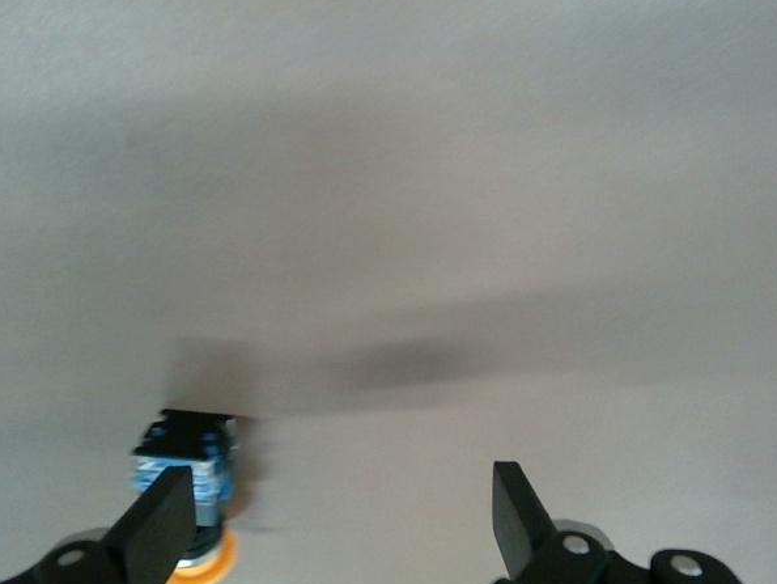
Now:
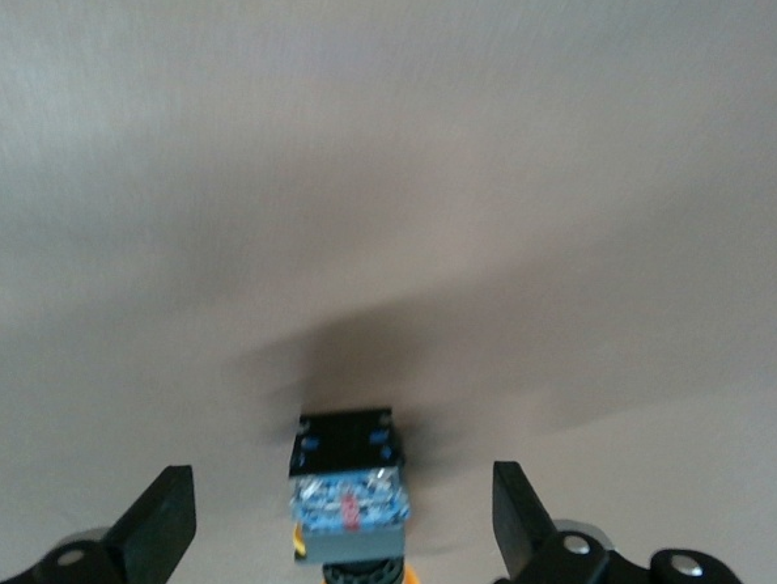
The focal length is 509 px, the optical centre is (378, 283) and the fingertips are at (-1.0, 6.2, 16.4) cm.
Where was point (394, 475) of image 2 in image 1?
[211, 468]
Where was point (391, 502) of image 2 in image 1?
[206, 485]
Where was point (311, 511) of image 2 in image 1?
[145, 481]
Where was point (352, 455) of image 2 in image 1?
[185, 447]
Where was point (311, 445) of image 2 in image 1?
[159, 433]
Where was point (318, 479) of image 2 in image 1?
[154, 460]
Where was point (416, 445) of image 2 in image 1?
[249, 446]
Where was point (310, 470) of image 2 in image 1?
[150, 452]
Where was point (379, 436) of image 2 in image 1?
[211, 437]
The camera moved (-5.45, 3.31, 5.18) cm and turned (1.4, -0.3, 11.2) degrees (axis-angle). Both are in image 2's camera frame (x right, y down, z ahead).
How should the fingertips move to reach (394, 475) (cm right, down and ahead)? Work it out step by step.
Same point in image 1: (211, 468)
Lens distortion: small
Without the rotation = (211, 468) rotated by (-1.4, 0.3, -11.2) degrees = (253, 511)
Shift in x = 253 - 394 = -141 px
Pixels from centre = 253 - 378 = -125 px
Depth = (focal length * move right - pixels from centre * move ahead) / shift = (509 * (-5.45) - (-125) * 5.18) / (-141) = (-2774.05 - (-647.5)) / (-141) = -2126.55 / (-141) = 15.1 cm
Right of the camera = (x - centre x) * depth / focal length = (394 - 378) * 15.1 / 509 = 0.5 cm
Down from the camera = (y - centre y) * depth / focal length = (475 - 283) * 15.1 / 509 = 5.7 cm
From the fingertips = (right, down, depth) - fingertips = (0.5, 5.7, 15.1) - (-1.0, 6.2, 16.4) = (1.5, -0.5, -1.3) cm
Is that point where the fingertips would close? yes
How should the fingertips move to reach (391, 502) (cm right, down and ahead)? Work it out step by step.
Same point in image 1: (206, 485)
Lens distortion: small
Without the rotation = (206, 485) rotated by (-1.4, 0.3, -11.2) degrees = (251, 529)
Shift in x = 251 - 391 = -140 px
Pixels from centre = 251 - 378 = -127 px
Depth = (focal length * move right - pixels from centre * move ahead) / shift = (509 * (-5.45) - (-127) * 5.18) / (-140) = (-2774.05 - (-657.86)) / (-140) = -2116.19 / (-140) = 15.1 cm
Right of the camera = (x - centre x) * depth / focal length = (391 - 378) * 15.1 / 509 = 0.4 cm
Down from the camera = (y - centre y) * depth / focal length = (502 - 283) * 15.1 / 509 = 6.5 cm
From the fingertips = (right, down, depth) - fingertips = (0.4, 6.5, 15.1) - (-1.0, 6.2, 16.4) = (1.4, 0.3, -1.3) cm
Is that point where the fingertips would close? yes
